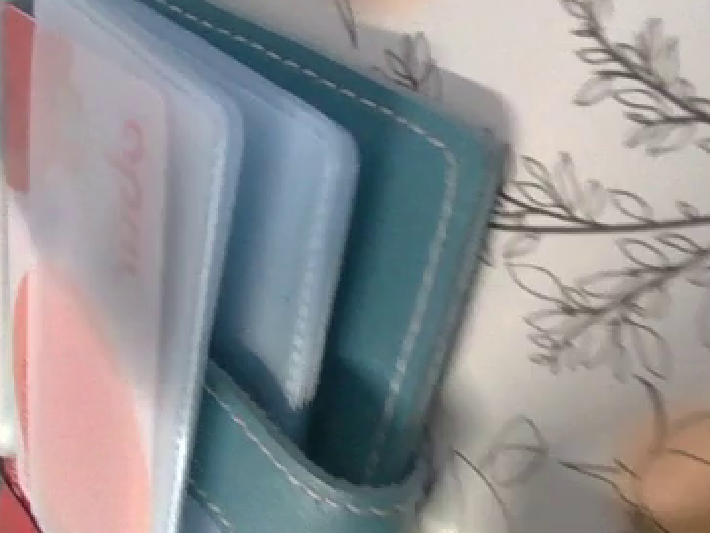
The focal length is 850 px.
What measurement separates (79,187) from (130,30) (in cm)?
2.3

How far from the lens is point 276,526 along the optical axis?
10.2 centimetres

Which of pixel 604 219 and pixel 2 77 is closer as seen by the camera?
pixel 604 219

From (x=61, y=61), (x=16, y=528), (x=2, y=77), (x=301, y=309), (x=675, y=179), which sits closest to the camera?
(x=675, y=179)

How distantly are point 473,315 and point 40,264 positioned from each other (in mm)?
69

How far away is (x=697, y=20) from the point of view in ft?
0.233

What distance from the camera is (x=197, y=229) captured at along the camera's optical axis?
0.313 ft

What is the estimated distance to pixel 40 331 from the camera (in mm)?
135

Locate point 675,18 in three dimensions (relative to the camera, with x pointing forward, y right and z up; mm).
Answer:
(72, 28, 22)

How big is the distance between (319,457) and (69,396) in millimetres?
45

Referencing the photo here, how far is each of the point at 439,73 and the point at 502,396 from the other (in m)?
0.036

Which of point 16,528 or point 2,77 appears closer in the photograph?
point 2,77

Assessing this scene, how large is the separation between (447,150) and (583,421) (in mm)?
32

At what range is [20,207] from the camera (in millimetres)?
136

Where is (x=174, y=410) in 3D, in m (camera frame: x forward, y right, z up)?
(0.106, -0.022, -0.018)

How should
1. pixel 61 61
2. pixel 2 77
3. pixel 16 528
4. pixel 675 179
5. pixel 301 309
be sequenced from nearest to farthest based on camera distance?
pixel 675 179, pixel 301 309, pixel 61 61, pixel 2 77, pixel 16 528

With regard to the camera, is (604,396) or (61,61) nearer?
(604,396)

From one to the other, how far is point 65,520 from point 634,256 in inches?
4.08

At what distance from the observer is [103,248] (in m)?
0.114

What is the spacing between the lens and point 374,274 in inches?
3.76

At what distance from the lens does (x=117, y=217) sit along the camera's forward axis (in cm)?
10.9

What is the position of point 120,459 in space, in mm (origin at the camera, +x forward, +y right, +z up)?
(120, -32, -27)

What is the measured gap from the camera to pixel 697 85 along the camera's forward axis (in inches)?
2.83
